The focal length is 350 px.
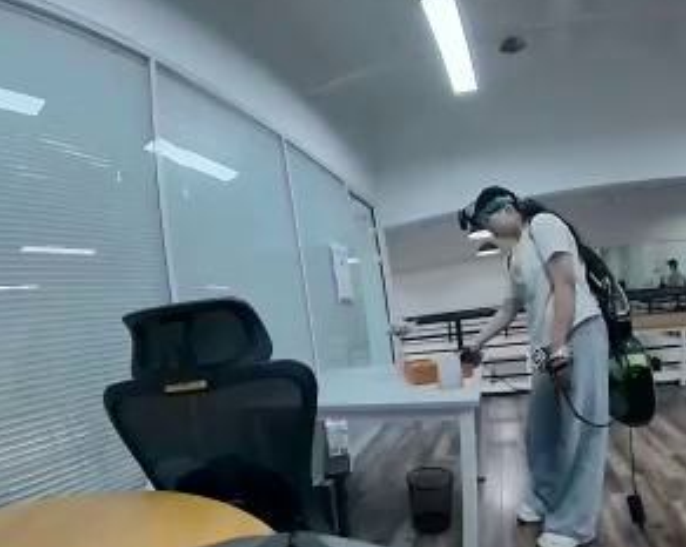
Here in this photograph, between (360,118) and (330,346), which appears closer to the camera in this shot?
(330,346)

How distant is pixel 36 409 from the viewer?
71.5 cm

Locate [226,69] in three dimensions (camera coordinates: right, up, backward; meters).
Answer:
(-0.655, 1.266, -2.029)

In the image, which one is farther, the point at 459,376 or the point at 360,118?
the point at 360,118

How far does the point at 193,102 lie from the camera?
5.524 ft

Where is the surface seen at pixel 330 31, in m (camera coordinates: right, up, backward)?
(-0.057, 2.092, -2.925)

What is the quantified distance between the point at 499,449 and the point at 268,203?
7.789 feet

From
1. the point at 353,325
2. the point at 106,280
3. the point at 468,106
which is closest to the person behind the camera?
the point at 106,280

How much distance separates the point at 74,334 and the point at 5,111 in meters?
0.76

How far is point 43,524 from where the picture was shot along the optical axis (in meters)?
0.45

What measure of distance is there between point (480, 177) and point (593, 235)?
1640mm

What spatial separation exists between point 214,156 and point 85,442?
1450 mm

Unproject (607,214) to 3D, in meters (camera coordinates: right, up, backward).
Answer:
(3.246, 0.849, -4.070)

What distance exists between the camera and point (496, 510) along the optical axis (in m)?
1.57

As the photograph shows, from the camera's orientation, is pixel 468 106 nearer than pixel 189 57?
No

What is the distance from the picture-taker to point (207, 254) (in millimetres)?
1544

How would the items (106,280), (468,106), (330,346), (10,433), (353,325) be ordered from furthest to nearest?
1. (468,106)
2. (353,325)
3. (330,346)
4. (106,280)
5. (10,433)

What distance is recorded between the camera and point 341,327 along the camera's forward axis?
2.76 metres

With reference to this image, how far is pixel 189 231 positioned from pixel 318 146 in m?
1.88

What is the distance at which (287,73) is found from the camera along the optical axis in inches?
111.72

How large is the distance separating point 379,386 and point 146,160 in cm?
141.4

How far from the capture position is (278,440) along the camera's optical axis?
0.72 meters

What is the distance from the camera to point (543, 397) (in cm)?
140.6
